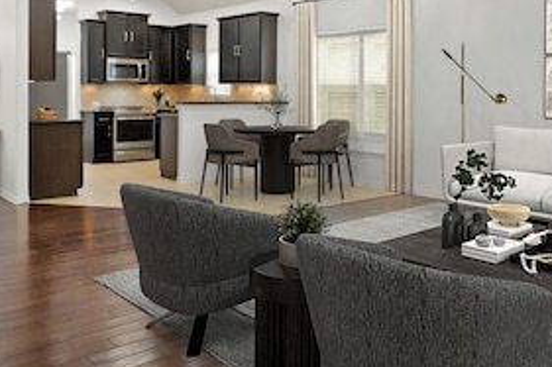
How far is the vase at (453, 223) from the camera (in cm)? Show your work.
Edge pixels: (455, 202), (455, 247)
True size ≈ 29.7 cm
Size in the image = 247 − 202 = 45 px
Focal length ≈ 580 px
Distance = focal length × true size / size in the image = 580 × 29.7 / 45 = 382.8 cm
